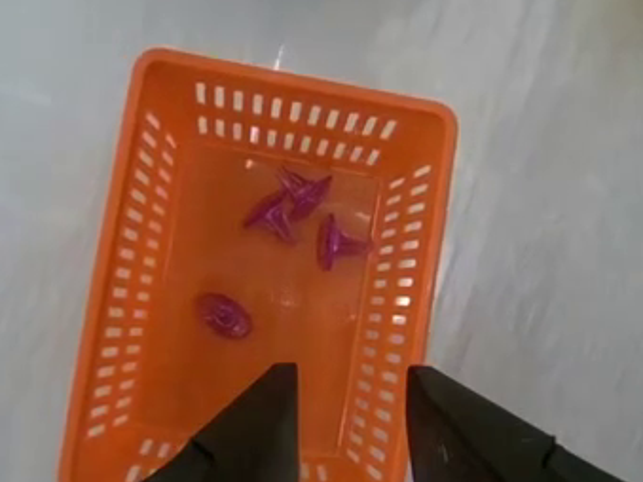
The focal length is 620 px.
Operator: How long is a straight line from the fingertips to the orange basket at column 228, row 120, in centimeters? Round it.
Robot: I'd put it at 16 centimeters.
